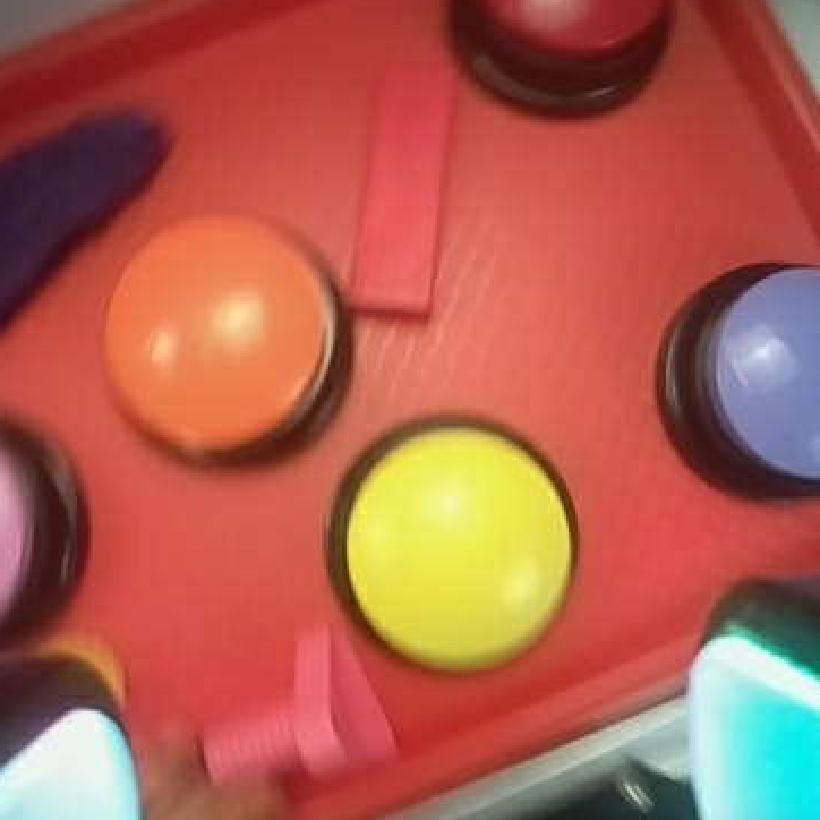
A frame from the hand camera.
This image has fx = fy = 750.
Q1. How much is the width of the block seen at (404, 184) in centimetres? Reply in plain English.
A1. The block seen at (404, 184) is roughly 2.8 cm across.

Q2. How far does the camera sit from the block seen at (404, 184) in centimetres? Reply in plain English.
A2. The block seen at (404, 184) appears at a camera distance of 27.3 cm.

